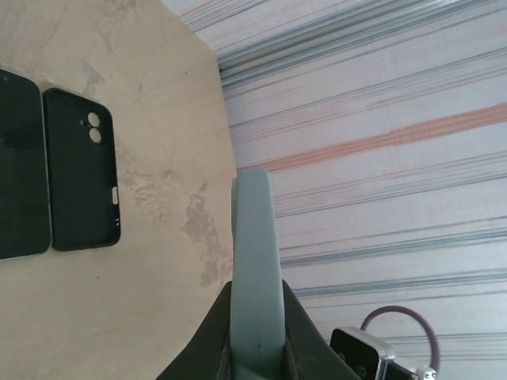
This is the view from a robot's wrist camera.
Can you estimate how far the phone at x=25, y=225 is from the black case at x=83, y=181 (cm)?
approx. 7.0 centimeters

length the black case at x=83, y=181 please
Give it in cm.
approx. 15.2 centimeters

